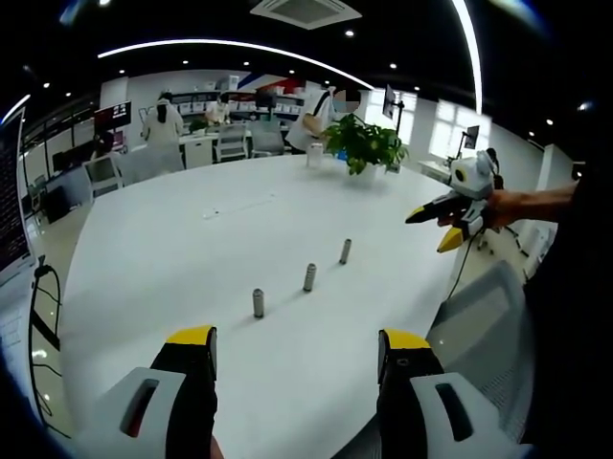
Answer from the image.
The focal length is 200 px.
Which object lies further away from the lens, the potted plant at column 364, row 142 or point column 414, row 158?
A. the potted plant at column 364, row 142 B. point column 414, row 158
B.

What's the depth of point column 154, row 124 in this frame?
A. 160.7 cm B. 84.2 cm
A.

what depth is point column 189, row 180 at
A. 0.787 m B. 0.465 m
A.

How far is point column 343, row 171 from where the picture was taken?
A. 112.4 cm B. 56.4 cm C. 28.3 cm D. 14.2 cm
A.

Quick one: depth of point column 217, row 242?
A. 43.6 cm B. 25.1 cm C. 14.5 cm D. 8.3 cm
A.

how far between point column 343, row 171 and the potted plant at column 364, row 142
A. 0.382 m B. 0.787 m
A.

